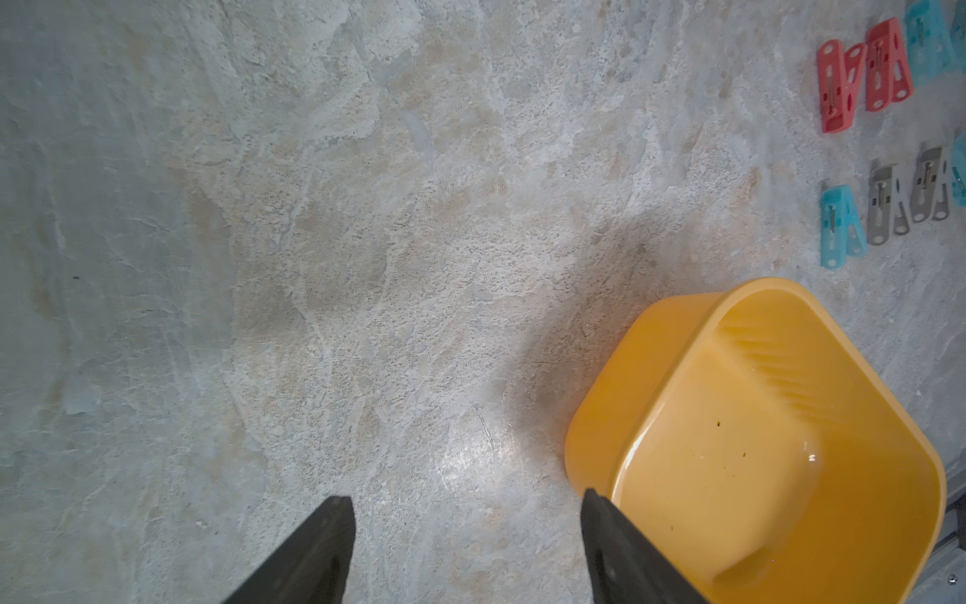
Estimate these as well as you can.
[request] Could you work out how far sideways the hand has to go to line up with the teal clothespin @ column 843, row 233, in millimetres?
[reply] Right: 275 mm.
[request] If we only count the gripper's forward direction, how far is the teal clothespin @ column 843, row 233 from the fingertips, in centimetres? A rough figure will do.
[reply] 18 cm.
